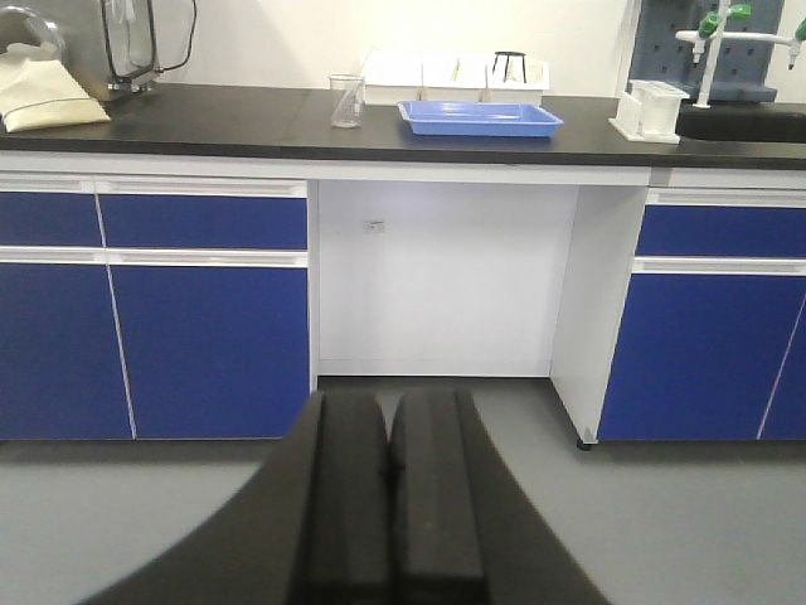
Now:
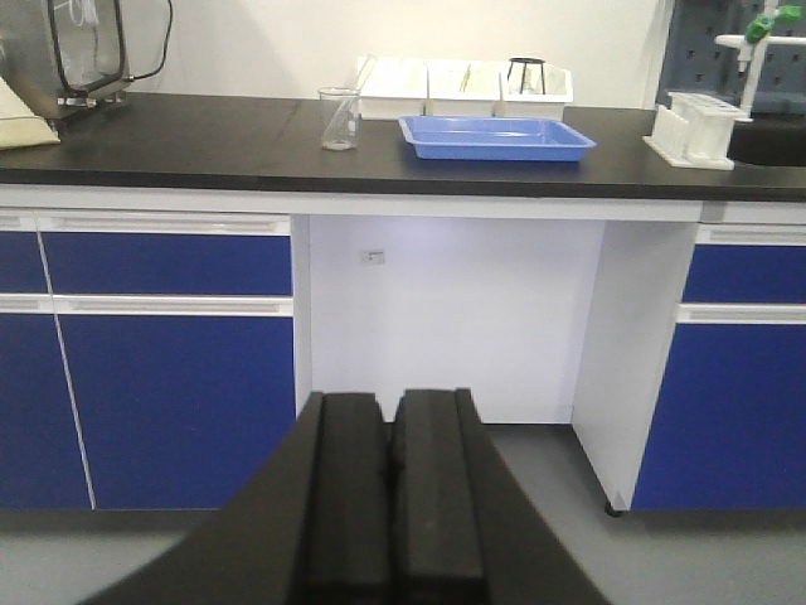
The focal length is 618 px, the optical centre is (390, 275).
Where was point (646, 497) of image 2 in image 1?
[609, 428]
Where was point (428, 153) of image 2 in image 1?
[423, 129]
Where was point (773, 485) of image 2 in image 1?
[722, 420]
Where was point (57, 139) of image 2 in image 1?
[107, 117]
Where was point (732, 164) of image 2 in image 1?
[678, 138]
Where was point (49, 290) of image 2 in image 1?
[103, 244]
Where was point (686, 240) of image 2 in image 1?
[638, 201]
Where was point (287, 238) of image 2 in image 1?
[304, 200]
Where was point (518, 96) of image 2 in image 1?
[501, 84]
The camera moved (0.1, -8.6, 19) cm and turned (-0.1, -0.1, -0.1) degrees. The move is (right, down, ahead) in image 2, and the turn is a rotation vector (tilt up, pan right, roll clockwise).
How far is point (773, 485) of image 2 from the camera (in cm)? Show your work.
In image 1: (722, 420)
Lens distortion: small
With the camera's turn undone = (722, 420) rotated by (0.1, 0.1, 0.1) degrees = (723, 420)
Shift in y = 420 - 485 = -65 px
Pixels from centre = 420 - 275 = 145 px
Depth = (focal length * move down - pixels from centre * move ahead) / shift = (618 * (-8.6) - 145 * 19) / (-65) = (-5314.8 - 2755) / (-65) = -8069.8 / (-65) = 124.2 cm
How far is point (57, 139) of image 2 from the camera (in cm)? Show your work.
In image 1: (107, 117)
Lens distortion: small
With the camera's turn undone = (107, 117) rotated by (0.1, 0.1, 0.1) degrees = (108, 115)
Shift in x = 108 - 57 = 51 px
Pixels from centre = 108 - 390 = -282 px
Depth = (focal length * move right - pixels from centre * move ahead) / shift = (618 * 0.1 - (-282) * 19) / 51 = (61.8 - (-5358)) / 51 = 5419.8 / 51 = 106.3 cm
